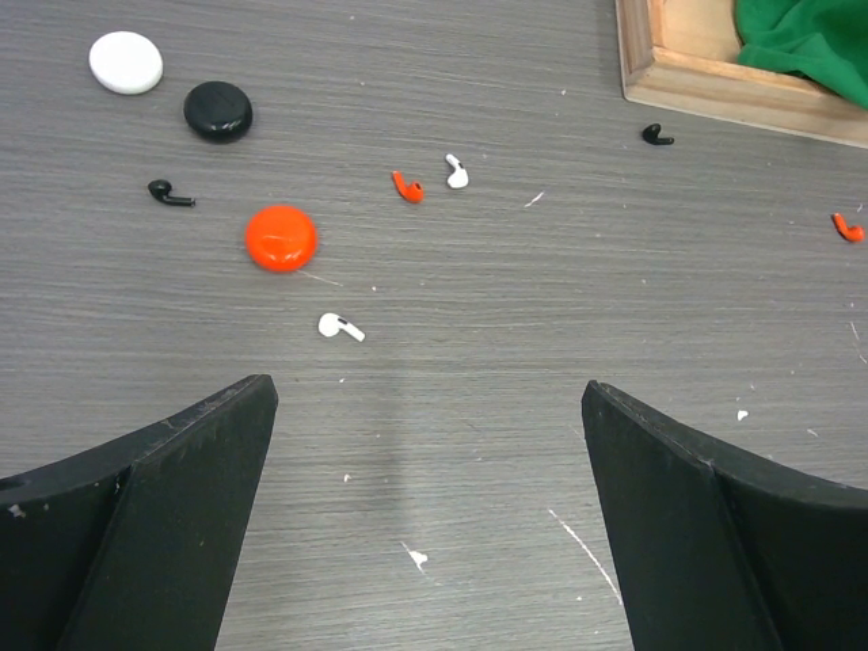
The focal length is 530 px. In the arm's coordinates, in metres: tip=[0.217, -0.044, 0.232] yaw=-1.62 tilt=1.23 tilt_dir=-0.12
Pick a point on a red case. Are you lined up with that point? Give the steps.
Red case: at (281, 238)
Going straight down, the gripper lands at: (366, 462)
Error right in the picture ≈ -0.067 m
Error up in the picture ≈ 0.148 m
Picture right, in the arm's axes = (cos(yaw), sin(yaw)) = (cos(-1.62), sin(-1.62)) = (-0.049, -0.999)
Picture up, in the arm's axes = (-sin(yaw), cos(yaw)) = (0.999, -0.049)
Move = error right × picture right + error up × picture up = -0.067 × (-0.049, -0.999) + 0.148 × (0.999, -0.049) = (0.151, 0.060) m
Target = tip + move = (0.217, -0.044) + (0.151, 0.060) = (0.368, 0.016) m
Distance to move = √(0.151² + 0.060²) = 0.162 m
Lined up (within 0.02 m)? 0.162 ≥ 0.02, so no
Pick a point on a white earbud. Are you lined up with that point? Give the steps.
White earbud: at (339, 327)
Going straight down, the gripper lands at: (366, 462)
Error right in the picture ≈ -0.023 m
Error up in the picture ≈ 0.089 m
Picture right, in the arm's axes = (cos(yaw), sin(yaw)) = (cos(-1.62), sin(-1.62)) = (-0.049, -0.999)
Picture up, in the arm's axes = (-sin(yaw), cos(yaw)) = (0.999, -0.049)
Move = error right × picture right + error up × picture up = -0.023 × (-0.049, -0.999) + 0.089 × (0.999, -0.049) = (0.090, 0.019) m
Target = tip + move = (0.217, -0.044) + (0.090, 0.019) = (0.307, -0.025) m
Distance to move = √(0.090² + 0.019²) = 0.092 m
Lined up (within 0.02 m)? 0.092 ≥ 0.02, so no
